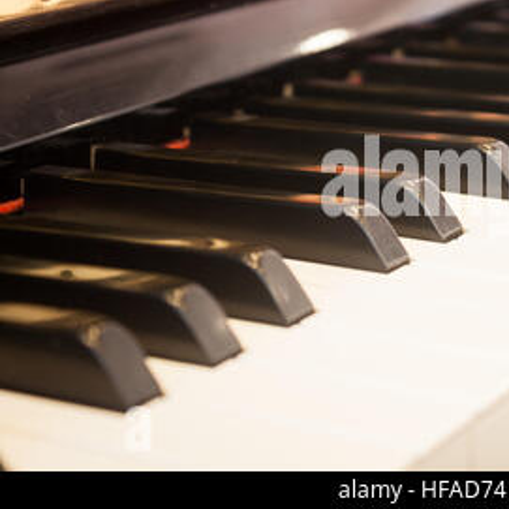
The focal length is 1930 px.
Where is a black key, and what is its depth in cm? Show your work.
Position in the image: (224, 213)
Endpoints: (25, 183), (401, 243)
Size in the image = sqrt((401 - 25)^2 + (243 - 183)^2) = 381 px
Real size ≈ 8.0 cm
Depth = focal length * real size / size in the image = 1930 * 8.0 / 381 = 40.5 cm
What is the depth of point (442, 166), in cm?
45.1
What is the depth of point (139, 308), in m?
0.36
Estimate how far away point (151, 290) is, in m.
0.36
